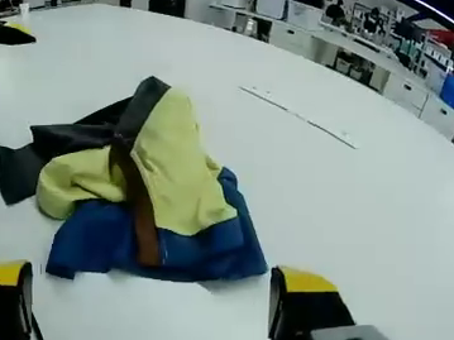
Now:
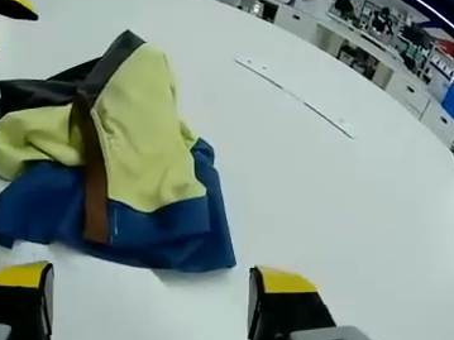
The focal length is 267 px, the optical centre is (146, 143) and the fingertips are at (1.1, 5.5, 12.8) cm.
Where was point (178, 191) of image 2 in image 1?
[214, 215]
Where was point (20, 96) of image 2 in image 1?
[59, 142]
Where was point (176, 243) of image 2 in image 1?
[216, 258]
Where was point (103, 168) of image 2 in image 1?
[148, 202]
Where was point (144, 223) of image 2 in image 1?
[188, 245]
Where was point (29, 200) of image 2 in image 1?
[85, 235]
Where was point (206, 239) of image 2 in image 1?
[240, 252]
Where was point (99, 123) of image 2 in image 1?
[140, 163]
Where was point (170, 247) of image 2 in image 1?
[211, 262]
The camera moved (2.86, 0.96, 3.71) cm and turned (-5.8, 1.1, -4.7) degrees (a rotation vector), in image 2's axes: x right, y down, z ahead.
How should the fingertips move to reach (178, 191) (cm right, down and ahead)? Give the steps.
In image 1: (214, 215)
Lens distortion: too large to triangulate
Depth by eye ≈ 20.9 cm
Right of the camera = (x - centre x) × depth / focal length = (178 - 146) × 20.9 / 267 = 2.5 cm
Down from the camera = (y - centre y) × depth / focal length = (191 - 143) × 20.9 / 267 = 3.8 cm
From the fingertips = (right, down, depth) - fingertips = (2.5, 3.8, 20.9) - (1.1, 5.5, 12.8) = (1.4, -1.7, 8.1) cm
Would the fingertips close on that exact spot? no
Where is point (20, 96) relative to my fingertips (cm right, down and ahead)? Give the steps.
In image 1: (59, 142)
Lens distortion: too large to triangulate
Depth by eye ≈ 28.0 cm
Right of the camera ≈ -14.5 cm
Down from the camera ≈ -5.4 cm
From the fingertips = (right, down, depth) - fingertips = (-14.5, -5.4, 28.0) - (1.1, 5.5, 12.8) = (-15.6, -10.9, 15.2) cm
Would the fingertips close on that exact spot? no
